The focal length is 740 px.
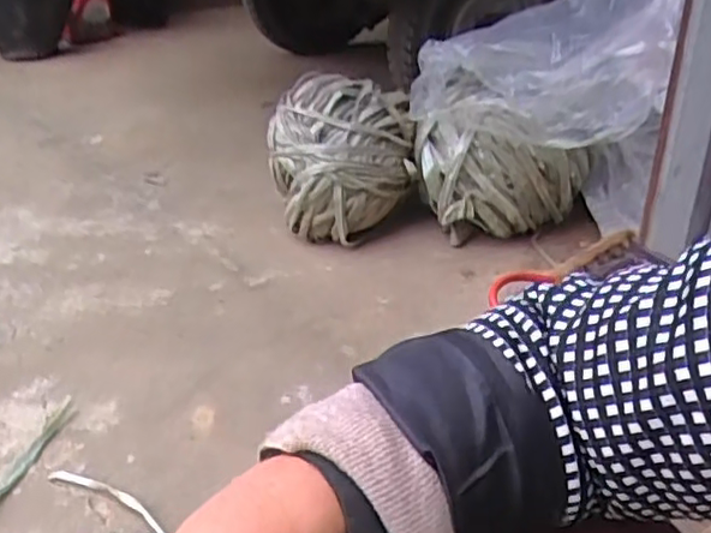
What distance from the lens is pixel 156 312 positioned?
139.7 cm

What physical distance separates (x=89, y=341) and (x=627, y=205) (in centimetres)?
108.0

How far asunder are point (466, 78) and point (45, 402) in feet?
3.104

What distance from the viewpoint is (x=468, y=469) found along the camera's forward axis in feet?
0.963

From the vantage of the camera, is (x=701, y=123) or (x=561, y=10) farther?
(x=561, y=10)

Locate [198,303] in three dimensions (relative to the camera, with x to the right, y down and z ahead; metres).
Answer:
(-0.305, 0.071, 1.449)

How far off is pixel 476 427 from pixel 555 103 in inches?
42.99

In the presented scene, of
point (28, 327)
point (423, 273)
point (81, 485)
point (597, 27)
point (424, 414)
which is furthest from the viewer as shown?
point (423, 273)

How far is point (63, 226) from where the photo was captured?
180.6cm

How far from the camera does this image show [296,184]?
63.67 inches

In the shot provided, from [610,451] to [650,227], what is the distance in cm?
97.2

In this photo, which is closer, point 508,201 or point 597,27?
point 597,27

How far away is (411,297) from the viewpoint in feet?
4.876

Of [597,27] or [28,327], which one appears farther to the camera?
[28,327]

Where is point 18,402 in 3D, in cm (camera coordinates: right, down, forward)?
(-52.0, 21.0, 114.9)

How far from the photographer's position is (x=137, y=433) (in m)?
1.075

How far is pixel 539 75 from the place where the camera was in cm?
130.3

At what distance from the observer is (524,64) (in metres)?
1.341

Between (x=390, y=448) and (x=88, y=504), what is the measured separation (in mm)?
801

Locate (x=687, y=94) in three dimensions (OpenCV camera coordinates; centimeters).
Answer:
(47.8, -24.8, 106.5)

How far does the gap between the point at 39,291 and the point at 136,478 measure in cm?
61.9

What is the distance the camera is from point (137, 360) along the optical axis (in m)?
1.263

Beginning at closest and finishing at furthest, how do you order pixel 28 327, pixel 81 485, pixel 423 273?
pixel 81 485 → pixel 28 327 → pixel 423 273
